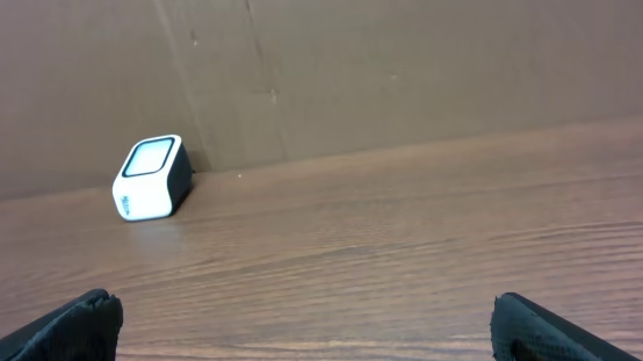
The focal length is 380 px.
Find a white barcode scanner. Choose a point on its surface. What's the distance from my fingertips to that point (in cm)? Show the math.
Where the fingertips would meet: at (312, 310), depth ≈ 9.5 cm
White barcode scanner: at (152, 185), depth ≈ 54.3 cm
Ahead = object depth − fingertip depth = 54.3 − 9.5 = 44.8 cm
Right of the fingertips ≈ -23.2 cm
Down from the fingertips ≈ -1.7 cm
Distance = √(ahead² + right² + down²) = √(44.8² + (-23.2)² + (-1.7)²) = 50.5 cm
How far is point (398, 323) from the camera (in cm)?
30.7
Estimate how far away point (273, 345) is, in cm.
31.4
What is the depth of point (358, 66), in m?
0.574
